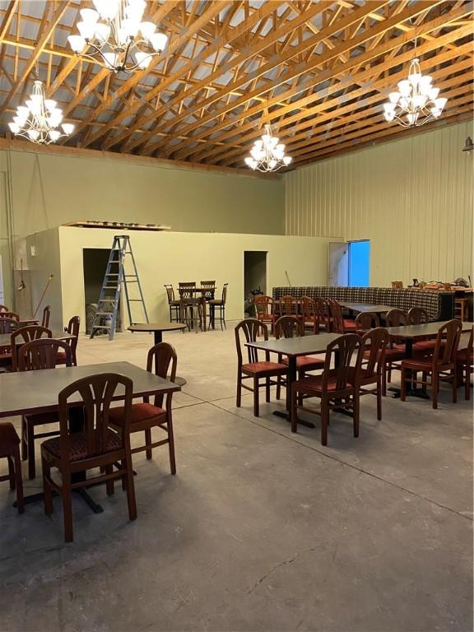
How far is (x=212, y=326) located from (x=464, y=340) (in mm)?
6537

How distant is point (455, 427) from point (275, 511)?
2150 millimetres

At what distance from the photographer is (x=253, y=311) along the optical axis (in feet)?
45.5

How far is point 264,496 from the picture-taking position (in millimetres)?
2779

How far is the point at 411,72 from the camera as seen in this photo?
23.9ft

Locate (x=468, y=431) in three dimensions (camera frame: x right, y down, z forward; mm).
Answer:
(1926, 961, 3859)

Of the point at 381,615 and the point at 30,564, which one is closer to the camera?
the point at 381,615

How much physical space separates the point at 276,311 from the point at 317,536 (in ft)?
25.5

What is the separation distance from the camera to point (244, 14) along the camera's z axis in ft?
25.1

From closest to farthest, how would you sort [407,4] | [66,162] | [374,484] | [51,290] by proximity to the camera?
[374,484], [407,4], [51,290], [66,162]

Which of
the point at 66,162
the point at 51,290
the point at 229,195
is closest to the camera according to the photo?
the point at 51,290

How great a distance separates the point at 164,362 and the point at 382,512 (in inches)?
66.5

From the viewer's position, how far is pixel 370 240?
44.8 feet

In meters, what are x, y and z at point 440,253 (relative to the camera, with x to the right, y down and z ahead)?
(5.16, -1.59, 11.76)

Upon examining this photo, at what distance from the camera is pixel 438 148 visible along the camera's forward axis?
11727 millimetres

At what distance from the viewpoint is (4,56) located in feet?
28.7

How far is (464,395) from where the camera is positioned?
4941 millimetres

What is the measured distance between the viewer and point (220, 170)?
15.3 m

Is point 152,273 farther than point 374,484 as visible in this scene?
Yes

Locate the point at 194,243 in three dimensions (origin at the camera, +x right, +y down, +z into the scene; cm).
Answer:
(-109, -187, 1195)

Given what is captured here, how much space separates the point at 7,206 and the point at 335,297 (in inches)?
346

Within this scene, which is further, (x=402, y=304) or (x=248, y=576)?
(x=402, y=304)

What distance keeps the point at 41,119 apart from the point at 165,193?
6.63 metres
